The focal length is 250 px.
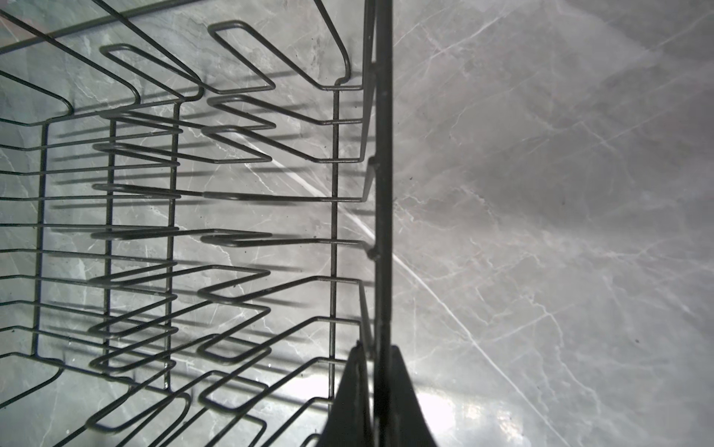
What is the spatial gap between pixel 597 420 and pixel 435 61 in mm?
238

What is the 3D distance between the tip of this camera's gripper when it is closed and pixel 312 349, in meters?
0.12

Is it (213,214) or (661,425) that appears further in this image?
(213,214)

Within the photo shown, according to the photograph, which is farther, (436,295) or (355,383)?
(436,295)

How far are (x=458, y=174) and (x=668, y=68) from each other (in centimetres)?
12.9

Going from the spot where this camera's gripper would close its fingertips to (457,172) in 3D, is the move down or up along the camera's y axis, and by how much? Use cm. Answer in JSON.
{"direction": "up", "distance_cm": 7.8}

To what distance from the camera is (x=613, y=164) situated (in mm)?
151

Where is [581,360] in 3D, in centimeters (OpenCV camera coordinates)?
(12.6, 8.3, 15.3)

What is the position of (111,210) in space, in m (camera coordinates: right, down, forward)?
(-0.263, -0.004, 0.249)

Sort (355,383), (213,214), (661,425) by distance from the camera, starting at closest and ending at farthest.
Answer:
(355,383) → (661,425) → (213,214)

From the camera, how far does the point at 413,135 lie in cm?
18.1

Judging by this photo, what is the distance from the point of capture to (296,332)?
200 millimetres

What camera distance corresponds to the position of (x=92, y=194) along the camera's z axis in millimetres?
259

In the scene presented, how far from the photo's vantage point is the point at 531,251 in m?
0.16

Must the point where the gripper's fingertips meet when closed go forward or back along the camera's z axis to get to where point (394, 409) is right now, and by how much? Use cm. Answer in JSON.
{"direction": "back", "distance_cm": 3.0}

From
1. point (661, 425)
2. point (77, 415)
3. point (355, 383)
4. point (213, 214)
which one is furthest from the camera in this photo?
point (77, 415)

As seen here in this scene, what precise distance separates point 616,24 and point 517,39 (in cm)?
5.5

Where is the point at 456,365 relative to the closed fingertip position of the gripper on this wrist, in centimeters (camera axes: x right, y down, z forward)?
(5.7, 4.5, 7.6)

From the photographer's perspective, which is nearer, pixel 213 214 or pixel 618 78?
pixel 618 78

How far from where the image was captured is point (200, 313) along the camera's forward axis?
0.726ft

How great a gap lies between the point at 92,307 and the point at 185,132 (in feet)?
0.65

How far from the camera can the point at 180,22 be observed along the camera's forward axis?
0.24 metres

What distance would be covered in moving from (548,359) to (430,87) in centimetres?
18.5

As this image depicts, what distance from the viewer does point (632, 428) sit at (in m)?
0.14

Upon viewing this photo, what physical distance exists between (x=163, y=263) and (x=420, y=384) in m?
0.24

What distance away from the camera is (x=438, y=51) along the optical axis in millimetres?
179

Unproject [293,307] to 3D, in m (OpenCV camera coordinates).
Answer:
(-0.065, 0.069, 0.201)
